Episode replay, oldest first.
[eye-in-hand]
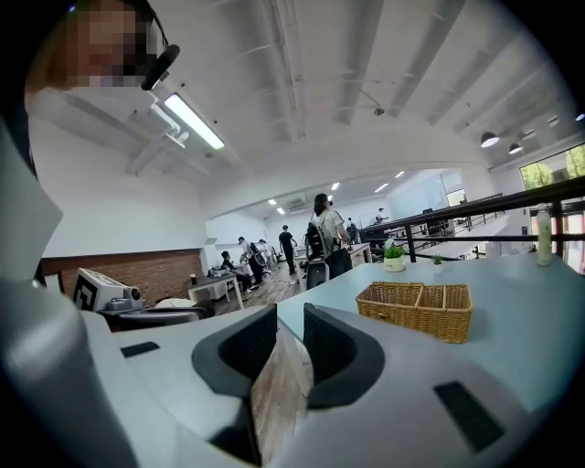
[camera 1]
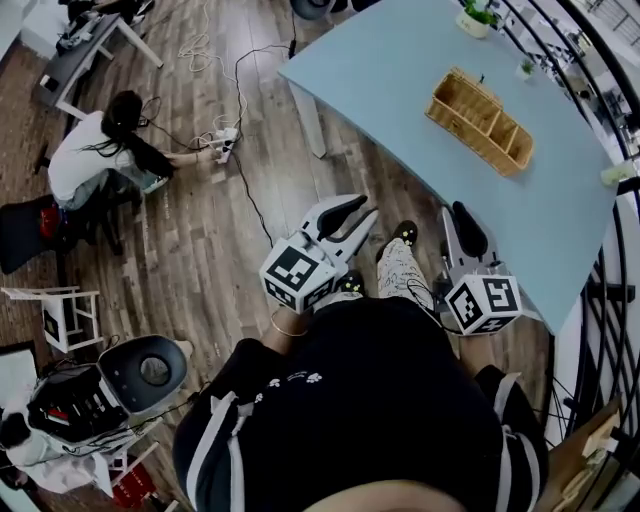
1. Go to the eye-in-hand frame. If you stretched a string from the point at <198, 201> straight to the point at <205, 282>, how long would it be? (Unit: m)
2.27m
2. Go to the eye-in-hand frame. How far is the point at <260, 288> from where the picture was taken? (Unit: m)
3.62m
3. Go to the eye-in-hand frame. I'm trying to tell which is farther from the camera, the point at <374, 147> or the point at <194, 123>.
The point at <374, 147>
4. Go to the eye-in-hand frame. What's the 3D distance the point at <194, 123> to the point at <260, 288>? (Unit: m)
3.76m
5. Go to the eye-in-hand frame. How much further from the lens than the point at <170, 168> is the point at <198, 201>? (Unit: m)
0.94m
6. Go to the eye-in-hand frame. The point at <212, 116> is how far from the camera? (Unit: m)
1.67m
